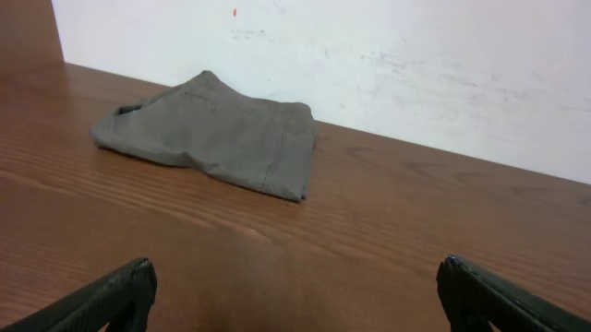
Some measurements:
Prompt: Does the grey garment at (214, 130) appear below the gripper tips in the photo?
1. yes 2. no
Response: 2

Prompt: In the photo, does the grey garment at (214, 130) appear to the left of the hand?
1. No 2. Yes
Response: 2

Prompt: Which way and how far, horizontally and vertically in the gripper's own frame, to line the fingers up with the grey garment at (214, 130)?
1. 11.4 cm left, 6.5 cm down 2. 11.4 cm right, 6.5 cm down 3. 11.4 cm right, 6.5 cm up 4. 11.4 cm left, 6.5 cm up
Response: 1

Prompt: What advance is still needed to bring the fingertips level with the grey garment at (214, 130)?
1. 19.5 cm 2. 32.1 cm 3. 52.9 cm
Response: 2

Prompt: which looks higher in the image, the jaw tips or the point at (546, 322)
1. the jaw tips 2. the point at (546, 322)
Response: 1

